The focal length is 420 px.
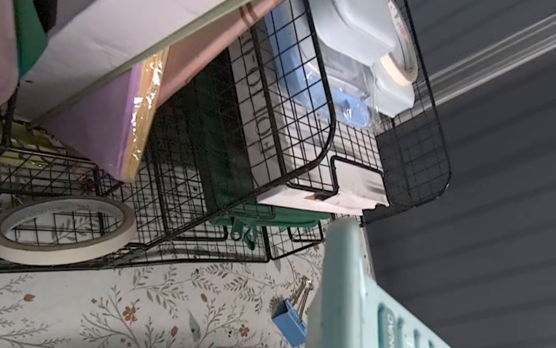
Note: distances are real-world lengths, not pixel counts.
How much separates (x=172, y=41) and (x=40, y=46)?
0.07 metres

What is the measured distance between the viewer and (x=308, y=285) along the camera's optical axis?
0.59m

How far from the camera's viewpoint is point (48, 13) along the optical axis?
0.26 m

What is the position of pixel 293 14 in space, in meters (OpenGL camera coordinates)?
(0.012, 0.090, -0.284)

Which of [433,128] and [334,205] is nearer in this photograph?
[334,205]

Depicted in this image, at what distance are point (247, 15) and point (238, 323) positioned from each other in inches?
12.70

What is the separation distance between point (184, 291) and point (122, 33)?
10.19 inches

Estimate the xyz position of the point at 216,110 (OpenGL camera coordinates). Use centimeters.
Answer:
(-4.8, 4.6, -37.6)

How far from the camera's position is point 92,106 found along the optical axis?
31.0 centimetres

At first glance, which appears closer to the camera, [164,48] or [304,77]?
[164,48]

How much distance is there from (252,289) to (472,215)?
0.44 m

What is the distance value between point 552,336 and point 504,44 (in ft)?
1.52

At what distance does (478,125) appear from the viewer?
746 millimetres

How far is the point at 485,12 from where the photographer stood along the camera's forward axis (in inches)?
25.94

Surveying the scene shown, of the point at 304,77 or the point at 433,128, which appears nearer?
the point at 304,77

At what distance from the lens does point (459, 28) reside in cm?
68.8

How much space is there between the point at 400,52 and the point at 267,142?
0.588 feet

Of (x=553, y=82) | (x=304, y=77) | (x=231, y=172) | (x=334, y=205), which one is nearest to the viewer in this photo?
(x=304, y=77)

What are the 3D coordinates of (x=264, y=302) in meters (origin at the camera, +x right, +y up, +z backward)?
(-0.014, -0.150, -0.512)

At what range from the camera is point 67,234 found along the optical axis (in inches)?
14.69

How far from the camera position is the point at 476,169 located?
730 millimetres

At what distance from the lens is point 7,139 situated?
11.43 inches

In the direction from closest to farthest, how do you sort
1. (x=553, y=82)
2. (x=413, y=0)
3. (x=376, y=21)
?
(x=376, y=21)
(x=413, y=0)
(x=553, y=82)
